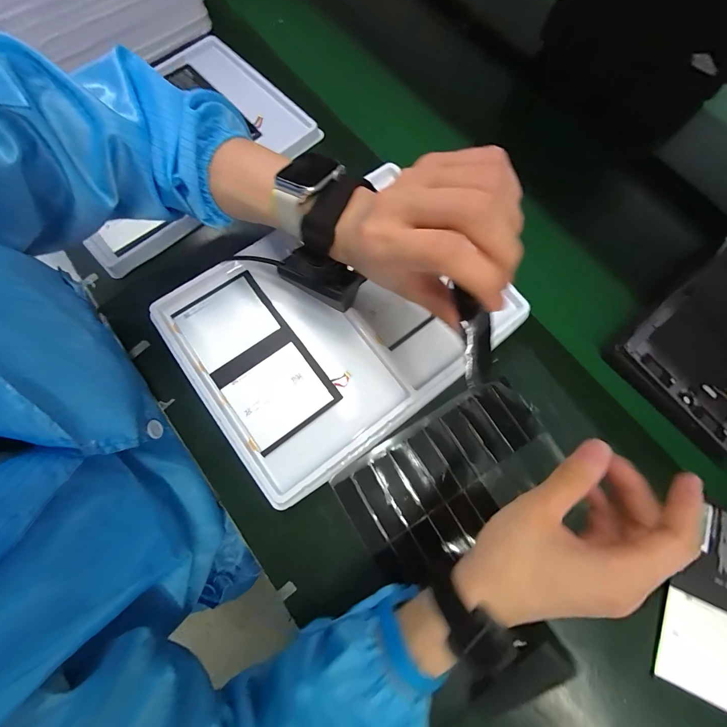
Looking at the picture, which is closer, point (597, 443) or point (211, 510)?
point (597, 443)

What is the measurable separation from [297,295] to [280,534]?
0.241 m

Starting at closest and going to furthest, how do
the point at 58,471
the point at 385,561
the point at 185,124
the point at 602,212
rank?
the point at 58,471 < the point at 185,124 < the point at 385,561 < the point at 602,212

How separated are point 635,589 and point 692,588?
22.0 centimetres

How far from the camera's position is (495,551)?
0.664ft

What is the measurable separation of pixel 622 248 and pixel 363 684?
581 mm

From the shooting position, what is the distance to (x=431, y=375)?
31.7 cm

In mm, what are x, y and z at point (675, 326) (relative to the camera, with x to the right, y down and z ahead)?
(352, -42, 365)

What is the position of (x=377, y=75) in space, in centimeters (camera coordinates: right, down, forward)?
(2.3, -45.7, 51.2)

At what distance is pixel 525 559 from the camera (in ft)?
0.634

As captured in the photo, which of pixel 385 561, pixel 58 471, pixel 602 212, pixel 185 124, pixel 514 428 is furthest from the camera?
pixel 602 212

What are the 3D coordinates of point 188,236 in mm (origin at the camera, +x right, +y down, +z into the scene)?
(-215, -156, 396)

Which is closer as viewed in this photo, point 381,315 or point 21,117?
point 21,117

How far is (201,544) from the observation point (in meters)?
0.338

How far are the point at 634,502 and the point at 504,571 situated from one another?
10.6 cm

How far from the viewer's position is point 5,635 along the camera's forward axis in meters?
0.151

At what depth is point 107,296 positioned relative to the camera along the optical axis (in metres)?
0.371

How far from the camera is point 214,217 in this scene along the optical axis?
0.952 ft

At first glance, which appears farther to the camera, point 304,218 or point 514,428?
point 514,428

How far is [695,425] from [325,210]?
42.4cm

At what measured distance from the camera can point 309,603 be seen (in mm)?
293

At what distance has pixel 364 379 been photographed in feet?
1.050

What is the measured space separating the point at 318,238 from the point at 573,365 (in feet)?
1.029
